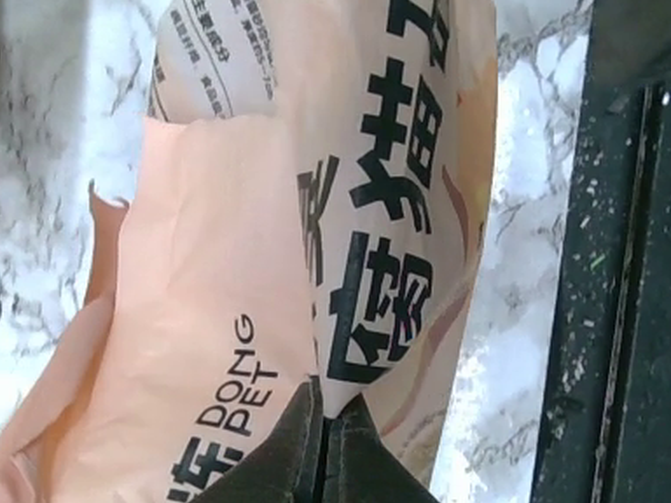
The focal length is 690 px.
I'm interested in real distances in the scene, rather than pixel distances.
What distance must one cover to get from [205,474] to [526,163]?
208mm

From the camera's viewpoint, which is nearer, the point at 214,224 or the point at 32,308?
the point at 214,224

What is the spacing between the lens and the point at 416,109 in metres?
0.125

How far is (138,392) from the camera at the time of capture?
0.531 feet

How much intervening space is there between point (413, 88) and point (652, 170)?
220 millimetres

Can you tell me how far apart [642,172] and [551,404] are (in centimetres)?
11.2

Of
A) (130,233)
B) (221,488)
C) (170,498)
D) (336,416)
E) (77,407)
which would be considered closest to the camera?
(221,488)

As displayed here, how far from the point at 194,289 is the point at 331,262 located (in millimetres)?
64

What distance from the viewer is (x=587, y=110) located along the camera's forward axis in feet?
1.002

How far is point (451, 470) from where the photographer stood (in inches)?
11.44

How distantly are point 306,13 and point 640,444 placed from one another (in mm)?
255

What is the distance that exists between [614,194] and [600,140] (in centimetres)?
2.5

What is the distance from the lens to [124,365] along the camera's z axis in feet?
0.551

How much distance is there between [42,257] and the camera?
0.289 meters

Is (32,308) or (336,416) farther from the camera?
(32,308)

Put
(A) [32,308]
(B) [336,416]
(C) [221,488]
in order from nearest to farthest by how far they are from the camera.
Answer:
(C) [221,488] → (B) [336,416] → (A) [32,308]

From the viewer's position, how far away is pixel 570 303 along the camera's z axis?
30.8cm

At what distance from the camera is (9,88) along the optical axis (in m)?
0.291

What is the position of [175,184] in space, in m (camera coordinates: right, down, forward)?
(-0.041, -0.017, 0.183)

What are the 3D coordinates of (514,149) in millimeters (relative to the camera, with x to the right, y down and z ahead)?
(77, -44, 297)

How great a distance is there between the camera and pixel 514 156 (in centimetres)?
29.7

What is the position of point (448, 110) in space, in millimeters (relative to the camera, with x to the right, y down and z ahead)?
(22, -28, 138)

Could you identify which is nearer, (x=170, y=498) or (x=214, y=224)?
(x=170, y=498)
